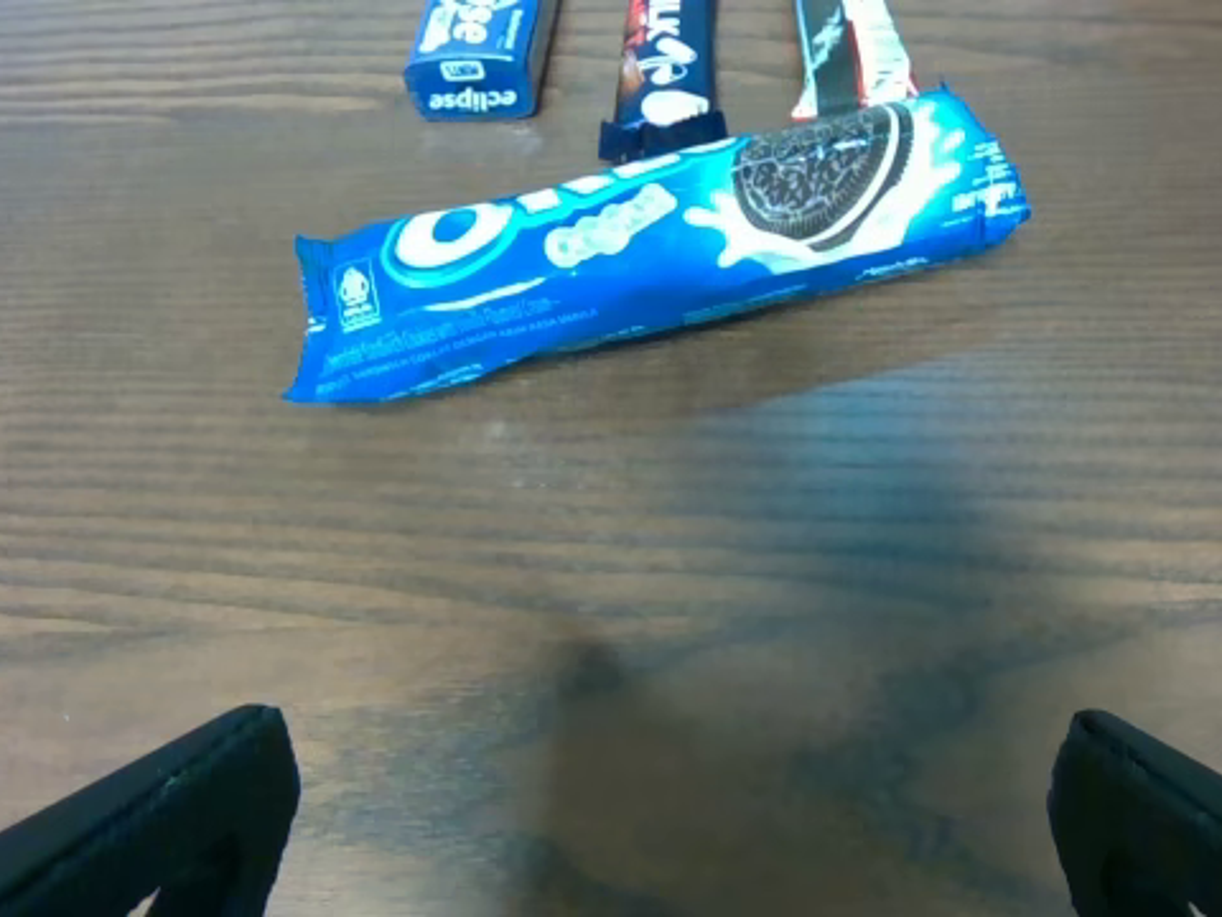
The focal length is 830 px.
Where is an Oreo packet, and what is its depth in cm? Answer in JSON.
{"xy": [724, 227], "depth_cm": 19.3}
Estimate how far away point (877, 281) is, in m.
0.23
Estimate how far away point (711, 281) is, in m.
0.20
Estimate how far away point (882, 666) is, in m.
0.18
